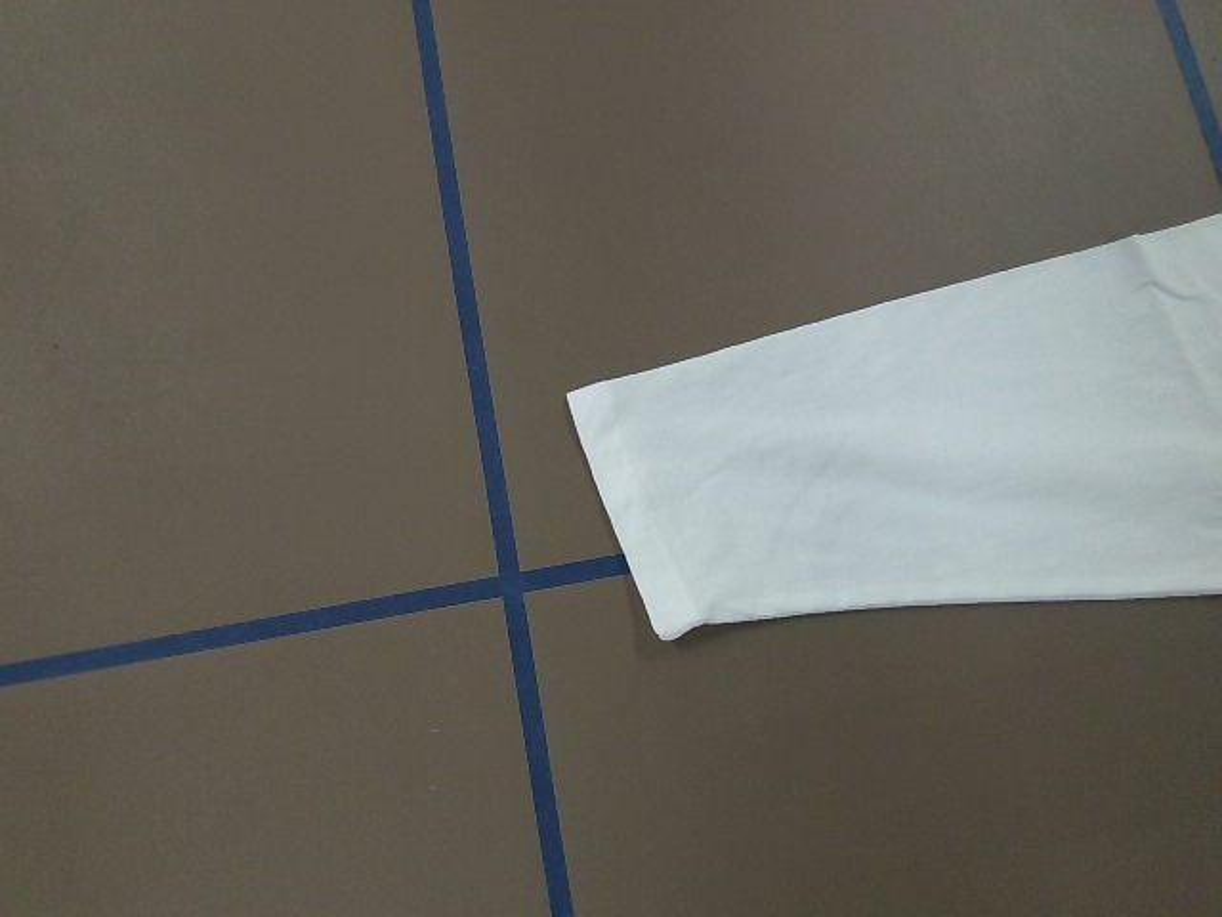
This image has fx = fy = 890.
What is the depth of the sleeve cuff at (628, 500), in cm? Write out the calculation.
Real span ≈ 12.8 cm
Opposite edges: (584, 389), (681, 634)
Apparent span = √((681 − 584)² + (634 − 389)²) = 264 px
Depth = focal length × real span / apparent span = 890 × 12.8 / 264 = 43.2 cm
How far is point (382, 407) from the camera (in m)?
0.441
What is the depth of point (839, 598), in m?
0.419
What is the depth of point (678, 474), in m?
0.432
